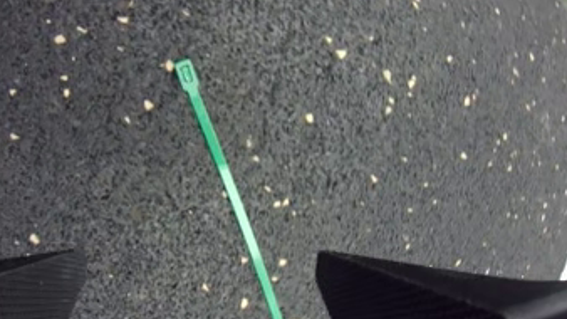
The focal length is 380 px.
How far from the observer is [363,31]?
0.666 ft

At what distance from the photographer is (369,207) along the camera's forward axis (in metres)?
0.22

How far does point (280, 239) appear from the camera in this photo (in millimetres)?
208

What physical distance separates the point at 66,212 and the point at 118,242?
3.2 centimetres

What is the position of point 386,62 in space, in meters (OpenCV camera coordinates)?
(0.061, -0.055, 0.211)

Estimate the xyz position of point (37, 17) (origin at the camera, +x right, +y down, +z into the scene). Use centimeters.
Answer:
(-11.7, -7.2, 14.9)

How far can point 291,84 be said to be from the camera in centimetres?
19.5

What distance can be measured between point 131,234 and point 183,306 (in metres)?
0.05

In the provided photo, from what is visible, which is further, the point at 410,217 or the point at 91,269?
the point at 410,217

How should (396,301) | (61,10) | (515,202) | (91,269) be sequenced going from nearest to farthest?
(396,301) < (61,10) < (91,269) < (515,202)

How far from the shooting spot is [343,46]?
7.90 inches

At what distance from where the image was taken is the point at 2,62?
147 millimetres

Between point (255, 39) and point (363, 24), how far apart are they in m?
0.06

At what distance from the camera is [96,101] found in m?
0.17

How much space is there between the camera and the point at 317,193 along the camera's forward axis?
0.21 m

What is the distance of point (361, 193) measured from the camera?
0.719ft

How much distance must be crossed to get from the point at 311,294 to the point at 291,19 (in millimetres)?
157

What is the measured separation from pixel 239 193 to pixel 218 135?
32 mm

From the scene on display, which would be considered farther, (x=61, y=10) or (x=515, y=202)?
(x=515, y=202)

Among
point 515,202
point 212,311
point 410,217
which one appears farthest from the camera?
point 515,202

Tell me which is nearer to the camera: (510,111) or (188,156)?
(188,156)

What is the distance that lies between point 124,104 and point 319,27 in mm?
108

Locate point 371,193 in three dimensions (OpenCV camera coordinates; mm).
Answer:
(52, 20, 221)
